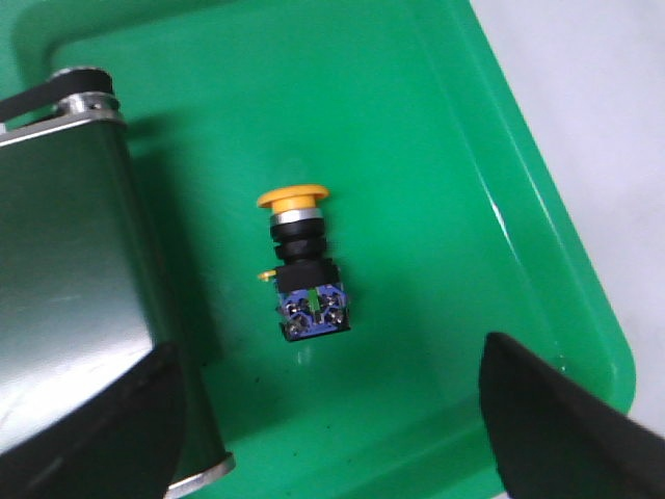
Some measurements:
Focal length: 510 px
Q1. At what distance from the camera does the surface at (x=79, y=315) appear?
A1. Its depth is about 20.0cm.

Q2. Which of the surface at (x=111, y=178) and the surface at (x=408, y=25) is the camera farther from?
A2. The surface at (x=408, y=25) is farther.

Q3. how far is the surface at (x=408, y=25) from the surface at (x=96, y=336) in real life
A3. 25.7cm or so.

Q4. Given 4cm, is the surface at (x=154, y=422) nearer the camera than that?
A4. No

